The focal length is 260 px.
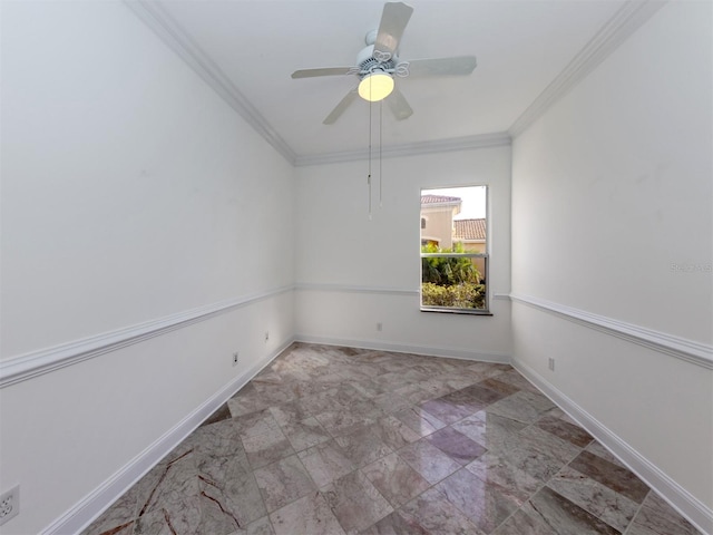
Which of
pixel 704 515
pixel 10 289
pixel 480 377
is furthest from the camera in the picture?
pixel 480 377

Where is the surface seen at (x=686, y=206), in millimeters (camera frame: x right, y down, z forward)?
(1682, -309, 1300)

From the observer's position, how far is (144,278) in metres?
1.55

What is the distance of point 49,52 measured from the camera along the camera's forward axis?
3.66 feet

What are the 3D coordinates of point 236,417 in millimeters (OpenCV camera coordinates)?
(-982, 1229, 2094)

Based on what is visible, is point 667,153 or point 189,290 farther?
point 189,290

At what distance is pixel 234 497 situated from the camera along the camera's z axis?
141cm

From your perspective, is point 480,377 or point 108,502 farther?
point 480,377

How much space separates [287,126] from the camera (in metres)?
2.90

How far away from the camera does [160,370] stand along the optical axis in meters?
1.69

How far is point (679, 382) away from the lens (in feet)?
4.42

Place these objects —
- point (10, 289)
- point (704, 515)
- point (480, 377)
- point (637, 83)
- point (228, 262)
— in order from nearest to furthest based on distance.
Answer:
1. point (10, 289)
2. point (704, 515)
3. point (637, 83)
4. point (228, 262)
5. point (480, 377)

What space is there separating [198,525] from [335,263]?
286cm

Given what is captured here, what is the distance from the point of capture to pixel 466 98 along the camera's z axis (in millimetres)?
2414

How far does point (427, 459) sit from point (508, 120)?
3.31m

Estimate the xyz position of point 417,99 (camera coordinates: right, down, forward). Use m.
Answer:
(0.57, -1.59, 2.41)

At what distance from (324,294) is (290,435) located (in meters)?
2.10

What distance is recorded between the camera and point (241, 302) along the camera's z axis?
8.25ft

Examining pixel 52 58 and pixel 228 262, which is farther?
pixel 228 262

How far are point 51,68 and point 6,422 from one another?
1487 mm

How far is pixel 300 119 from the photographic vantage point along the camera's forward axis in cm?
277

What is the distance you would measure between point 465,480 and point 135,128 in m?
2.84

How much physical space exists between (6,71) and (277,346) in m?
3.02
